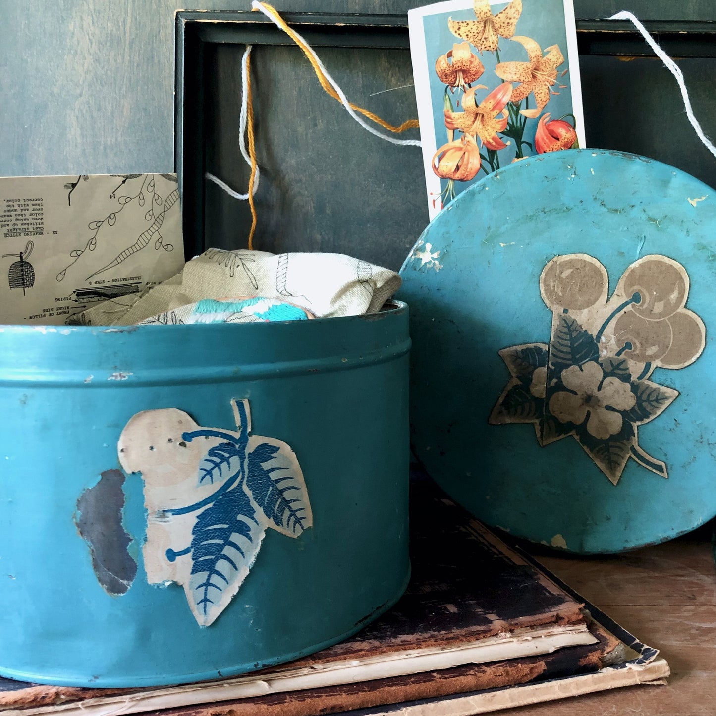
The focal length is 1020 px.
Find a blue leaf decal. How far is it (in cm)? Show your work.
Position in the image: (210, 500)
Opposite edges: (191, 416), (227, 605)
Size in pixels = √((227 − 191)² + (605 − 416)²) = 192 px
Real size ≈ 9.3 cm
Depth = focal length × real size / size in pixels = 1020 × 9.3 / 192 = 49.4 cm
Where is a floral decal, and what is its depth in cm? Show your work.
Position in the image: (603, 358)
Opposite edges: (547, 445), (659, 255)
Size in pixels = √((659 − 547)² + (445 − 255)²) = 221 px
Real size ≈ 13.6 cm
Depth = focal length × real size / size in pixels = 1020 × 13.6 / 221 = 62.8 cm
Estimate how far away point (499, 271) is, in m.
0.635
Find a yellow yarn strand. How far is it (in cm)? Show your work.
Position in the image: (250, 147)
Opposite edges: (249, 53), (252, 249)
Size in pixels = √((252 − 249)² + (249 − 53)²) = 196 px
Real size ≈ 13.9 cm
Depth = focal length × real size / size in pixels = 1020 × 13.9 / 196 = 72.3 cm
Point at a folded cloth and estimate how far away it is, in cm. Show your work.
Position in the image: (261, 281)
Opposite edges: (79, 317), (399, 276)
Size in pixels = √((399 − 79)² + (317 − 276)²) = 323 px
Real size ≈ 18.7 cm
Depth = focal length × real size / size in pixels = 1020 × 18.7 / 323 = 59.1 cm
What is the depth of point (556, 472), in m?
0.636
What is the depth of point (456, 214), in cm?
63.9
